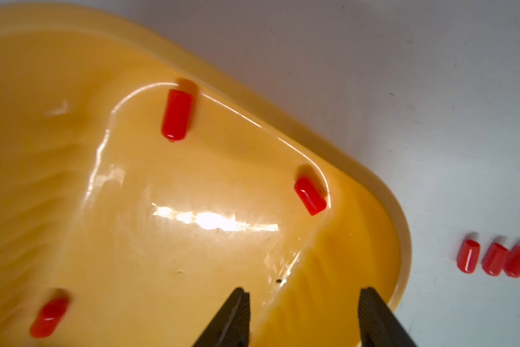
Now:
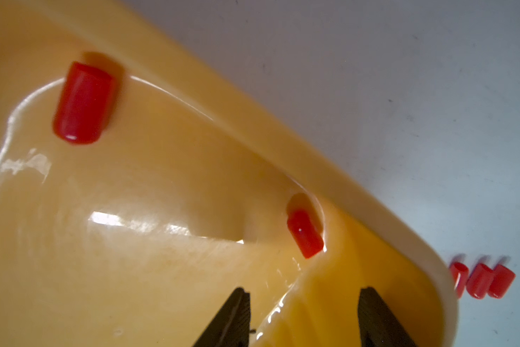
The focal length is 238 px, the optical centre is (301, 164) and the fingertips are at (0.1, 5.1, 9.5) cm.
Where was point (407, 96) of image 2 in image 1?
[406, 90]
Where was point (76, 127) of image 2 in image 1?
[173, 130]
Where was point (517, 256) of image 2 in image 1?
out of view
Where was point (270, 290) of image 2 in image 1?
[288, 243]
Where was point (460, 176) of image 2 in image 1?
[464, 158]
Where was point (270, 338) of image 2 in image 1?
[292, 284]
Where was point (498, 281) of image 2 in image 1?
[516, 262]
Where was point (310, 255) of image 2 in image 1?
[316, 213]
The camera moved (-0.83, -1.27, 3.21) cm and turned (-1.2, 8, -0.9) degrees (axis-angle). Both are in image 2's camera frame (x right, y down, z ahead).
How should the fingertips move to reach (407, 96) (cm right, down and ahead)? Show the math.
In image 1: (406, 90)
Lens distortion: small
Corrected for the turn = (406, 90) rotated by (1.2, -8, 0.9) degrees = (370, 90)
Parallax in x = 370 − 407 = -37 px
Pixels from centre = 370 − 301 = 69 px
Depth = (focal length × move right − pixels from centre × move ahead) / parallax = (238 × (-0.83) − 69 × 3.21) / (-37) = (-197.54 − 221.49) / (-37) = -419.03 / (-37) = 11.3 cm
Right of the camera ≈ 5.1 cm
Down from the camera ≈ -3.0 cm
From the fingertips = (right, down, depth) − fingertips = (5.1, -3.0, 11.3) − (0.1, 5.1, 9.5) = (5.0, -8.1, 1.8) cm
Between the fingers? no
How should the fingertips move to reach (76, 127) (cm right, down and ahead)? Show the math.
In image 1: (173, 130)
Lens distortion: small
Corrected for the turn = (173, 130) rotated by (1.2, -8, 0.9) degrees = (126, 119)
Parallax in x = 126 − 76 = 50 px
Pixels from centre = 126 − 301 = -175 px
Depth = (focal length × move right − pixels from centre × move ahead) / parallax = (238 × (-0.83) − (-175) × 3.21) / 50 = (-197.54 − (-561.75)) / 50 = 364.21 / 50 = 7.3 cm
Right of the camera = (x − centre x) × depth / focal length = (76 − 301) × 7.3 / 238 = -6.9 cm
Down from the camera = (y − centre y) × depth / focal length = (127 − 164) × 7.3 / 238 = -1.1 cm
From the fingertips = (right, down, depth) − fingertips = (-6.9, -1.1, 7.3) − (0.1, 5.1, 9.5) = (-7.0, -6.2, -2.2) cm
Between the fingers? no
